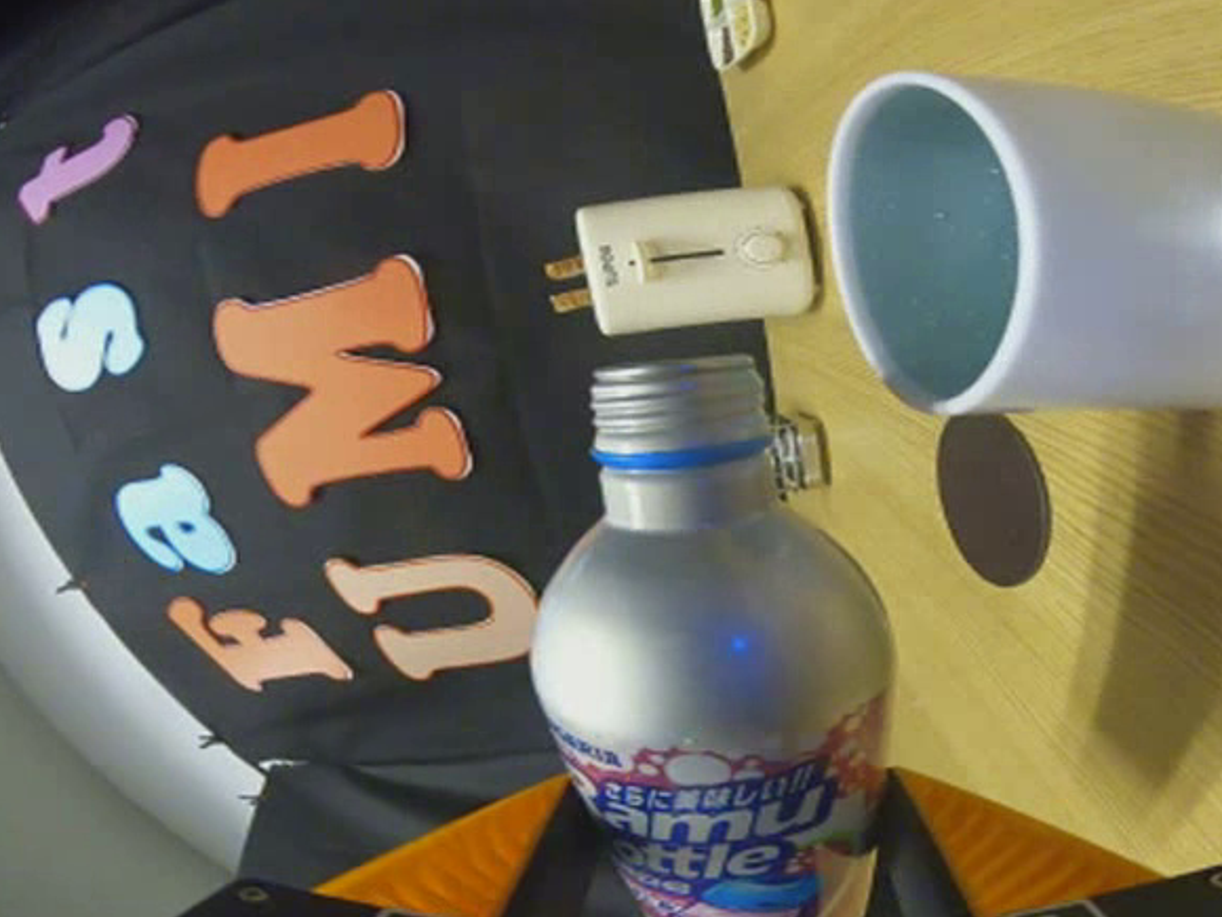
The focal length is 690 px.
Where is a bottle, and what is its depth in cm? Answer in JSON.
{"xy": [711, 681], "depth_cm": 10.3}
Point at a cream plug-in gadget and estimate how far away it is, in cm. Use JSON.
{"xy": [692, 258], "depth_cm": 42.9}
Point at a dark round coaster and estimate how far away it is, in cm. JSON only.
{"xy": [993, 498], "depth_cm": 30.0}
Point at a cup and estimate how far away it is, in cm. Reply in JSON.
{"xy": [1107, 249], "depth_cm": 8.0}
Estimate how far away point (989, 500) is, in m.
0.305
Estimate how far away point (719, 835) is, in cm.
11.3
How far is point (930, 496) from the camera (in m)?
0.379
